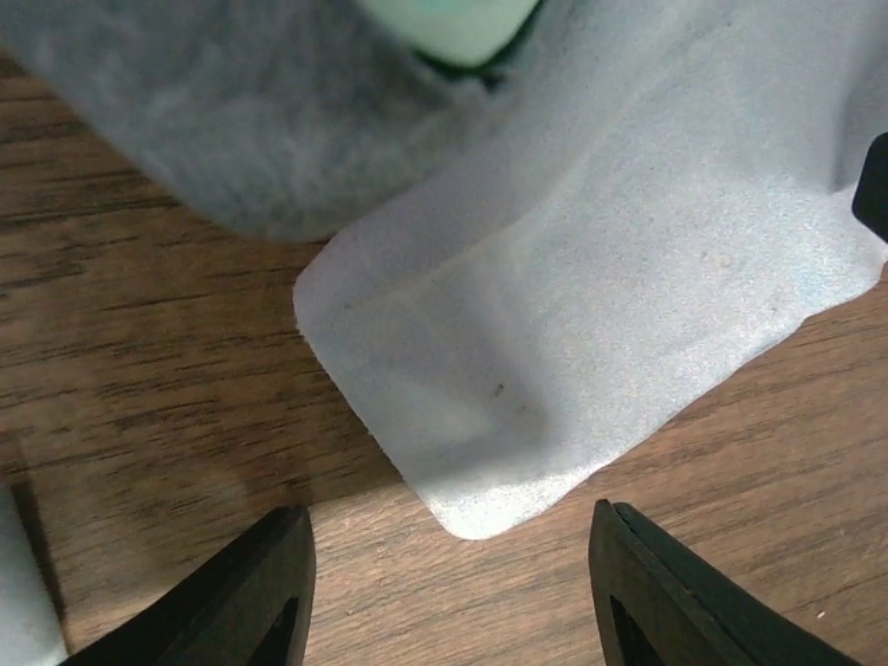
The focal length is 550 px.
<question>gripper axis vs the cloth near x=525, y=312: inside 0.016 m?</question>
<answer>No.</answer>
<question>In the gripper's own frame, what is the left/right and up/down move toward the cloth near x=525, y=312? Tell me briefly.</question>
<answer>Go 0.013 m to the right and 0.035 m up.</answer>
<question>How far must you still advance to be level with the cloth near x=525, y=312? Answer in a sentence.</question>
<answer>Moving straight along its axis, the tool tip reaches the level of the cloth near x=525, y=312 after 0.018 m.</answer>
